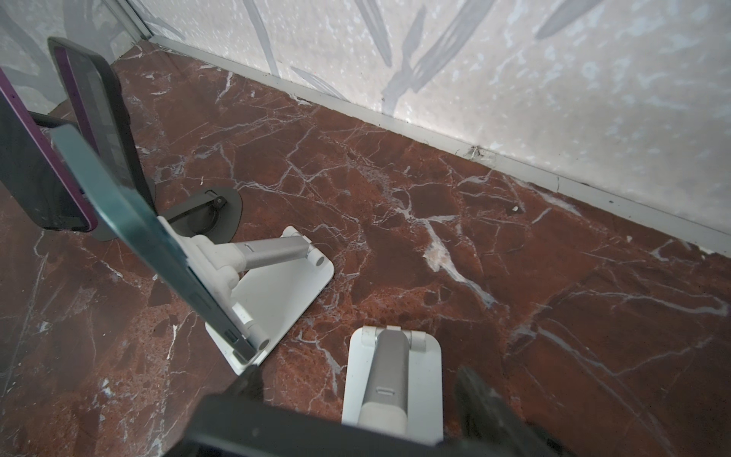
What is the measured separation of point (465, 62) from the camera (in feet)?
0.758

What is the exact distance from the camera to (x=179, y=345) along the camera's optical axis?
22.8 centimetres

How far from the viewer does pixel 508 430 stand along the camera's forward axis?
64 millimetres

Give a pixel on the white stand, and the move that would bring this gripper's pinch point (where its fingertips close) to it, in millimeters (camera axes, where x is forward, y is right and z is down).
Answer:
[429, 376], offset (81, 49, 43)

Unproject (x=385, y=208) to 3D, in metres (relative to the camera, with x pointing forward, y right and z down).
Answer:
(0.250, 0.027, -0.020)

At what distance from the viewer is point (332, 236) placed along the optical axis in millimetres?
247

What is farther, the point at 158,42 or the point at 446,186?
the point at 158,42

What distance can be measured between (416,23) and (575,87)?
13.9 centimetres

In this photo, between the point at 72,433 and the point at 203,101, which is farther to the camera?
the point at 203,101

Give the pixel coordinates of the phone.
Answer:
(296, 431)

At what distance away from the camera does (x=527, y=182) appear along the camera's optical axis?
9.33 inches

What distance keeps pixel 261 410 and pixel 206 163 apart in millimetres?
330

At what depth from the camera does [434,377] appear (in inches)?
6.92

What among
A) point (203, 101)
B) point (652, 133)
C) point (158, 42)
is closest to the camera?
point (652, 133)

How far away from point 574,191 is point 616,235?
0.047 m

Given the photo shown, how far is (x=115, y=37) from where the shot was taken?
52.8 centimetres

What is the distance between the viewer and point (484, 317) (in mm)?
195

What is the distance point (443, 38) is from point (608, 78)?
0.125 m

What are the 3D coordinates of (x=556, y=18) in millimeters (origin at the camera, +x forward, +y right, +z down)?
(176, 137, -136)
